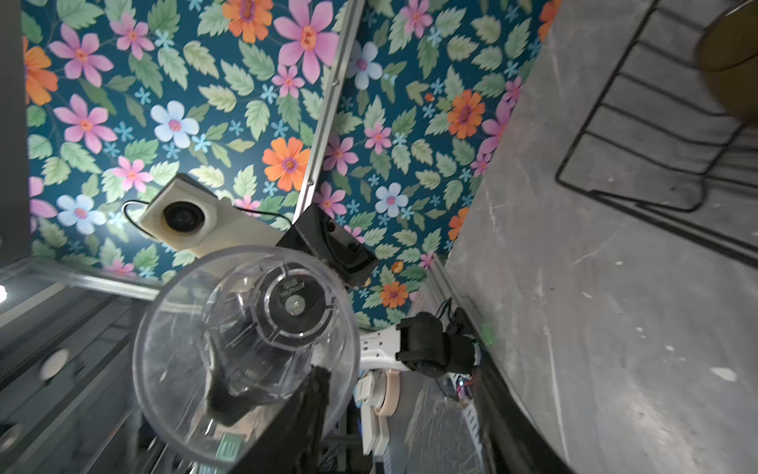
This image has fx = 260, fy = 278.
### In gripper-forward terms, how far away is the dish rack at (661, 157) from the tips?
around 236 millimetres

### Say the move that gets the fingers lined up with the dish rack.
301 millimetres to the right and 21 millimetres up

